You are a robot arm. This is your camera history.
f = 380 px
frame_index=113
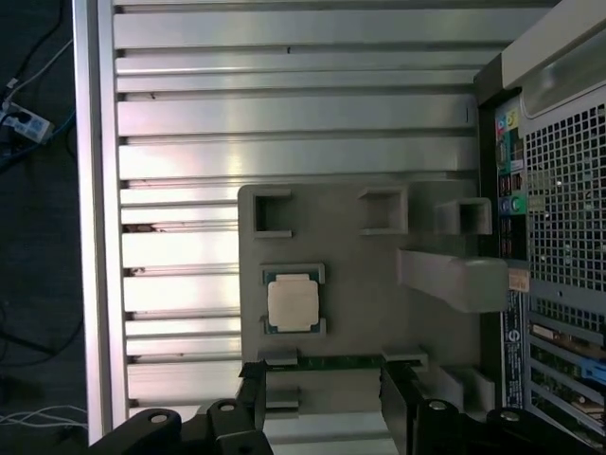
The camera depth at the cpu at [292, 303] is 12.6 inches.
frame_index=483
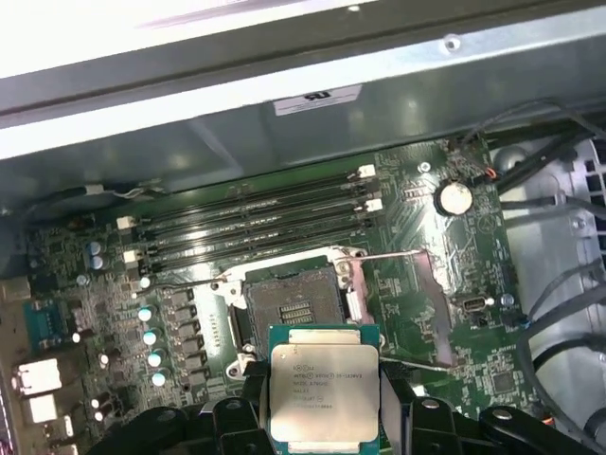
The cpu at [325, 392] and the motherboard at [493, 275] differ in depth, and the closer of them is the cpu.
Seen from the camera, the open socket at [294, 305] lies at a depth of 9.4 inches.
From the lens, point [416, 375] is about 9.4 inches away.
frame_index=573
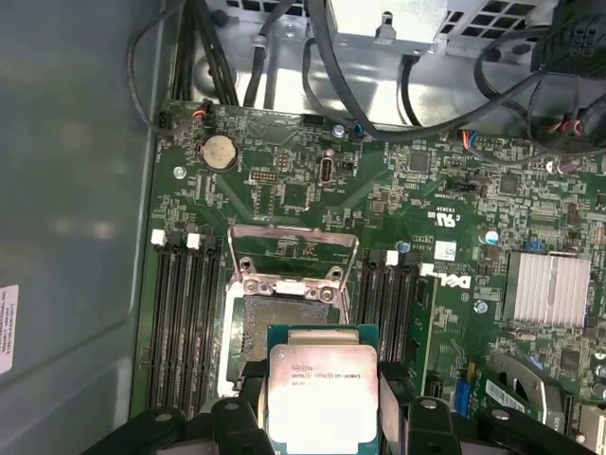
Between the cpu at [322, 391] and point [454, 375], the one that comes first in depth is the cpu at [322, 391].
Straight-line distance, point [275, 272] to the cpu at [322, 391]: 4.0 inches.
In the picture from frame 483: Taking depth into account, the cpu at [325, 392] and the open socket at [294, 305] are 3.9 inches apart.
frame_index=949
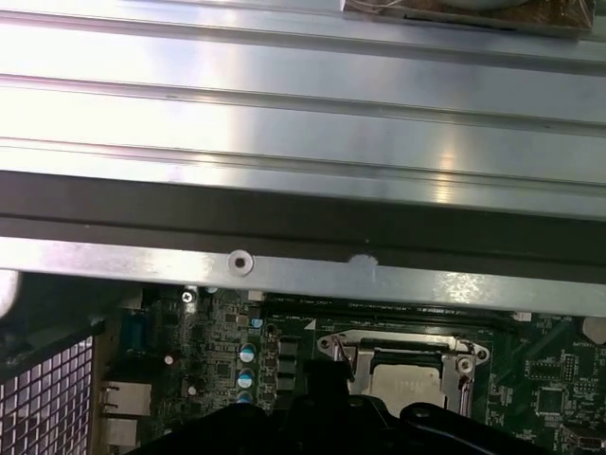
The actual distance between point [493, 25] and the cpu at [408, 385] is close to 9.2 inches.
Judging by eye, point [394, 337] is 8.8 inches from the camera.
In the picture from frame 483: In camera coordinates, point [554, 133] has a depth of 10.0 inches.
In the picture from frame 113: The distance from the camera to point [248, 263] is 13.1 inches.
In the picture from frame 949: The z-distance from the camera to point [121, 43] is 9.1 inches.
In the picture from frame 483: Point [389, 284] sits 9.5 inches from the camera.
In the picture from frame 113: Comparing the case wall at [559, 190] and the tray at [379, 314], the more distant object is the tray.
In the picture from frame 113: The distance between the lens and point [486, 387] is 12.2 inches.
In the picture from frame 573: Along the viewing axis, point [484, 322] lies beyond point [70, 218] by 3.1 inches.
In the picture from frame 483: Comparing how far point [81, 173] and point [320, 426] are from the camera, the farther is point [81, 173].
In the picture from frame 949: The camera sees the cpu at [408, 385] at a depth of 8.5 inches.
